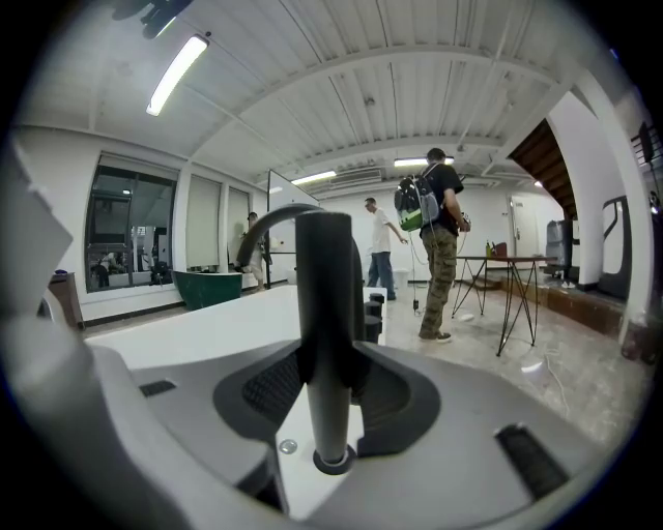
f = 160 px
What is the distance between the point at (x=274, y=316) and the point at (x=206, y=294), measured point to point?
A. 2.23 meters
B. 3.68 meters
A
Let me know the depth of the point at (x=260, y=212).
A. 0.91 meters
B. 0.42 meters
C. 1.96 meters
D. 4.22 meters
D
Please determine how far apart the point at (x=225, y=294) and the point at (x=450, y=258) are.
A. 0.80 meters
B. 1.58 meters
C. 3.11 meters
C
Range to the point at (x=307, y=159)?
A. 0.86 meters
B. 1.63 meters
C. 5.93 meters
D. 3.11 meters
D
Estimate depth: the point at (x=274, y=316).
A. 0.21 meters
B. 1.05 meters
C. 0.36 meters
D. 0.62 meters
D
What's the distance to the point at (x=290, y=293) from the camera position?
A. 2.03 meters
B. 0.97 meters
B
